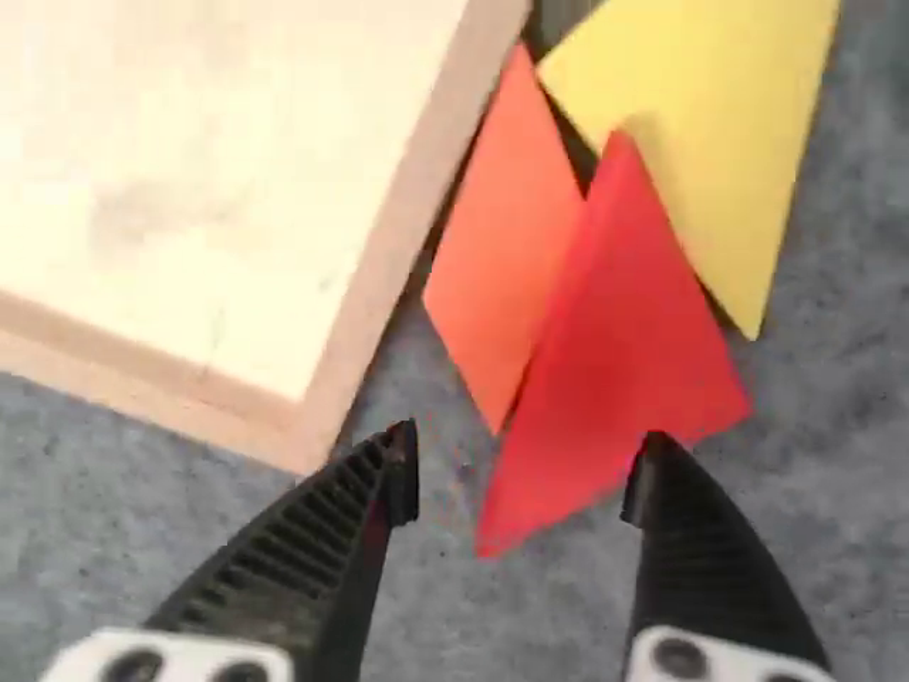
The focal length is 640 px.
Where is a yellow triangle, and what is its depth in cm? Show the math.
Position in the image: (709, 128)
Endpoints: (562, 112), (797, 170)
Apparent size = sqrt((797 - 562)^2 + (170 - 112)^2) = 242 px
Actual size: about 4.4 cm
Distance = focal length * actual size / apparent size = 640 * 4.4 / 242 = 11.6 cm
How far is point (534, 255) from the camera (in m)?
0.12
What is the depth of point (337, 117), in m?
0.12
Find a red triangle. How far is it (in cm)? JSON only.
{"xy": [624, 355], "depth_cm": 12.6}
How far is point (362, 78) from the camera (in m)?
0.11
